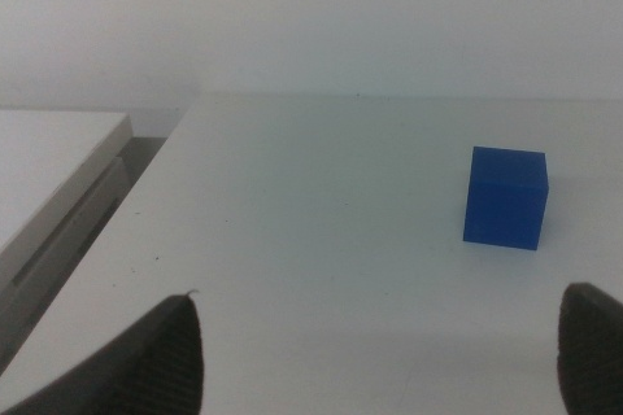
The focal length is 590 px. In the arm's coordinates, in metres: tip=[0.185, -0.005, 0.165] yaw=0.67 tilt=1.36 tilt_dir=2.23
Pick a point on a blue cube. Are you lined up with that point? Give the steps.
Blue cube: at (505, 197)
Spot straight below the gripper: below the image
Gap right in the image ≈ 0.097 m
Gap up in the image ≈ 0.232 m
Image right, in the arm's axes = (cos(yaw), sin(yaw)) = (cos(0.67), sin(0.67)) = (0.784, 0.621)
Image up, in the arm's axes = (-sin(yaw), cos(yaw)) = (-0.621, 0.784)
Move = gap right * image right + gap up * image up = 0.097 * (0.784, 0.621) + 0.232 * (-0.621, 0.784) = (-0.068, 0.242) m
Goal = tip + move = (0.185, -0.005) + (-0.068, 0.242) = (0.117, 0.237) m
Length of the move = sqrt((-0.068)^2 + 0.242^2) = 0.251 m
Lined up (within 0.02 m)? 0.251 >= 0.02, so no
